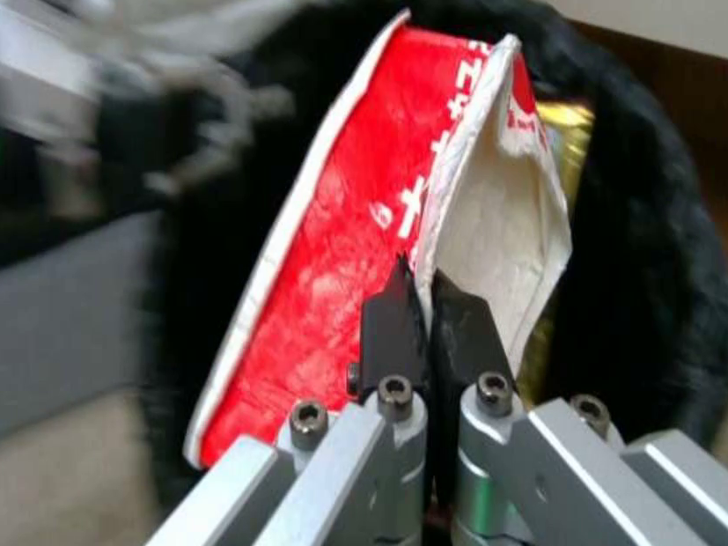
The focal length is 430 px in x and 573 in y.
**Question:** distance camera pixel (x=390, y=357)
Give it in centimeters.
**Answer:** 10.2 cm

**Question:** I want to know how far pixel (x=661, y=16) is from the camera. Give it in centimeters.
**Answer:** 42.9 cm

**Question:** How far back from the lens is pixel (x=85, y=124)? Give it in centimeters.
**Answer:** 19.8 cm

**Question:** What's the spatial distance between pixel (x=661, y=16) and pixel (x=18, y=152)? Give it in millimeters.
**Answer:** 535 mm

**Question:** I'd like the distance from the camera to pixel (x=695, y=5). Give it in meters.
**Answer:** 0.399 m

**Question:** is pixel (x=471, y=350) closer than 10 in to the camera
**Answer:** yes

